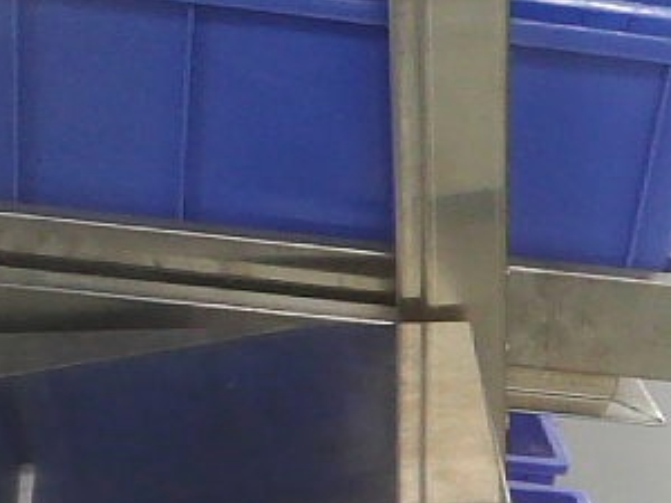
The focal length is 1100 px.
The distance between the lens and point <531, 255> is 27.4 in.
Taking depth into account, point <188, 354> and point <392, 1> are 8.5 in apart.
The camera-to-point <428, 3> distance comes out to 23.2 in.
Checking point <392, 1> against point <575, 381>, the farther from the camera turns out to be point <575, 381>.
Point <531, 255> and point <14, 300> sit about 12.2 in from each other.
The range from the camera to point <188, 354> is 23.4 in.
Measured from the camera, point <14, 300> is 25.5 in away.
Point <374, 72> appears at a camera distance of 26.3 in.
